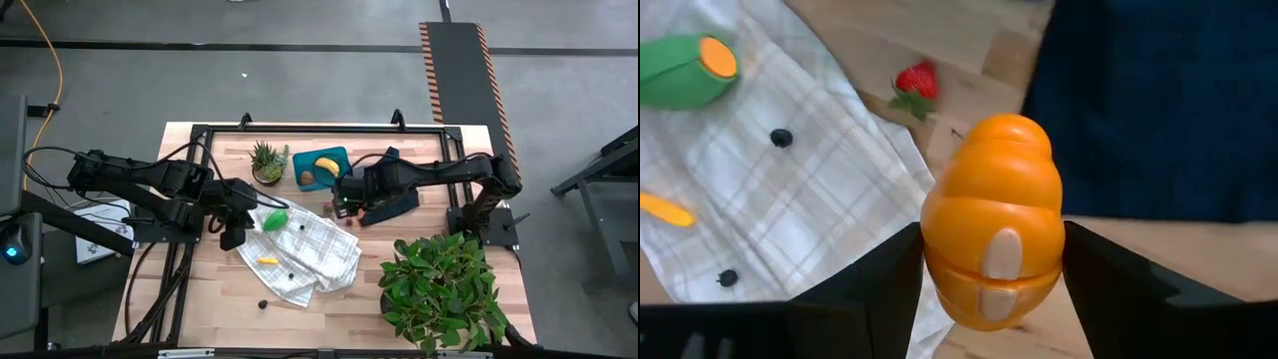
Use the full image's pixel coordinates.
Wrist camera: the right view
Along the approach axis, how far is the strawberry located at <916, 84> ahead of the jaws? Report lengths in centimeters. Round it.
Answer: 14 centimeters
Sideways adjustment for the dark navy cloth located at <1159, 110>? Report lengths in centimeters. Round it.
Answer: right: 13 centimeters
how much further does the gripper need to advance to be level with the dark navy cloth located at <1159, 110>
Report lengths in centimeters. Round it.
Answer: 14 centimeters
